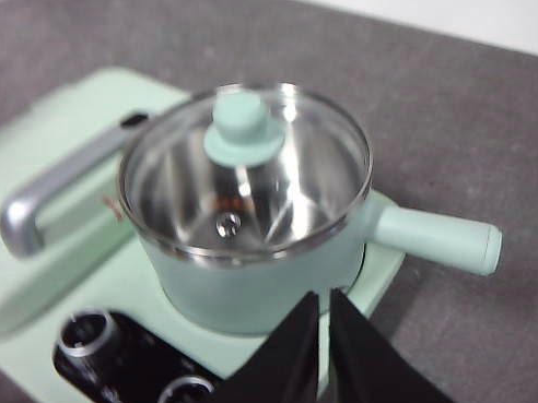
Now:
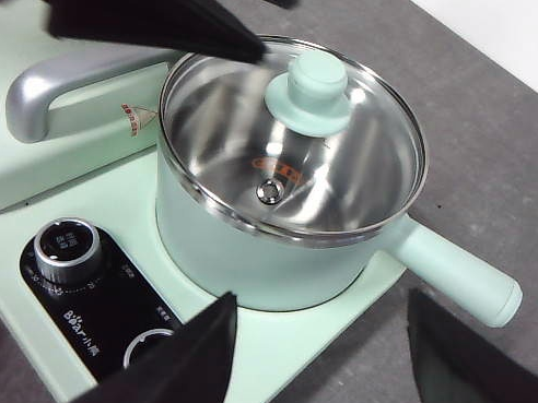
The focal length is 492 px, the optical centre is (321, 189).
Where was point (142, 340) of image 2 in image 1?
[170, 394]
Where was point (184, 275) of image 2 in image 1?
[199, 326]
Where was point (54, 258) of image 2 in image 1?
[78, 348]
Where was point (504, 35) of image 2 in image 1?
[445, 6]
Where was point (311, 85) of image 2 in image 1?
[234, 123]
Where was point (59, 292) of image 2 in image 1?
[94, 376]
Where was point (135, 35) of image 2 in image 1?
moved
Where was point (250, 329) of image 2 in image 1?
hidden
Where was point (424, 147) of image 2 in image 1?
[364, 135]
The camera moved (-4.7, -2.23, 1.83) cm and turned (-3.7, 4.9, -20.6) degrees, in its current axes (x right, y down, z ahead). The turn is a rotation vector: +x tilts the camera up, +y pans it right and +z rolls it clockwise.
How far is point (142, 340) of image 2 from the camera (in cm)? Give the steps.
Match in image 1: (170, 394)
Lens distortion: small
With the camera's turn undone = (170, 394) rotated by (3.7, -4.9, 20.6) degrees = (68, 291)
Parallax in x = 68 - 142 = -74 px
Pixels from centre = 68 - 321 = -253 px
Depth = (focal length * move right - pixels from centre * move ahead) / parallax = (492 * (-4.7) - (-253) * 1.83) / (-74) = (-2312.4 - (-462.99)) / (-74) = -1849.41 / (-74) = 25.0 cm
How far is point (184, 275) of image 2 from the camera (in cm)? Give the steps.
Match in image 1: (199, 326)
Lens distortion: small
With the camera's turn undone = (199, 326) rotated by (3.7, -4.9, 20.6) degrees = (120, 237)
Parallax in x = 120 - 184 = -64 px
Pixels from centre = 120 - 321 = -201 px
Depth = (focal length * move right - pixels from centre * move ahead) / parallax = (492 * (-4.7) - (-201) * 1.83) / (-64) = (-2312.4 - (-367.83)) / (-64) = -1944.57 / (-64) = 30.4 cm
